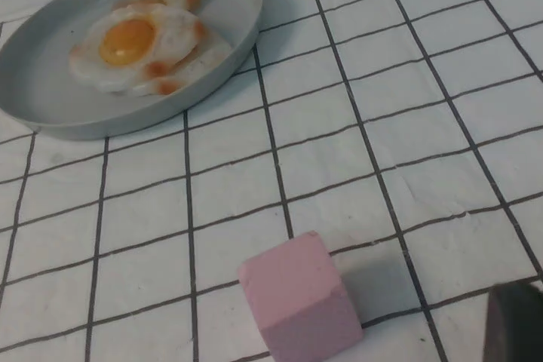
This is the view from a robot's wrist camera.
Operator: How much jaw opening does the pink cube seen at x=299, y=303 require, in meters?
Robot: Best guess: 0.035 m.
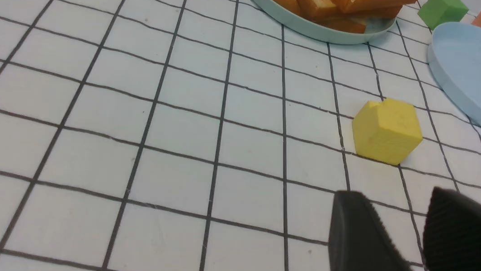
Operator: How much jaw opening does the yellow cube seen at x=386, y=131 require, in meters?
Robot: Best guess: 0.053 m.
